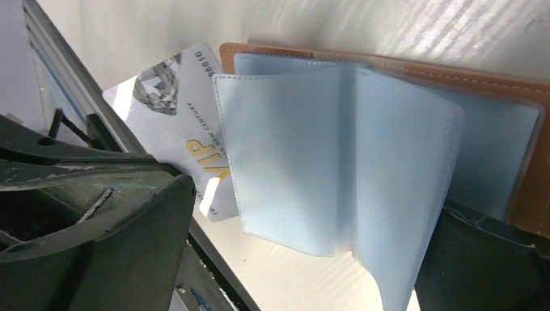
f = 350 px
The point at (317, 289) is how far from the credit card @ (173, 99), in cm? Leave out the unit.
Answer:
15.3
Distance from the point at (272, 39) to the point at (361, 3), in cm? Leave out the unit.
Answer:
5.5
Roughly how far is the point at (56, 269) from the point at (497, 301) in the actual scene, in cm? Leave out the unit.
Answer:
8.8
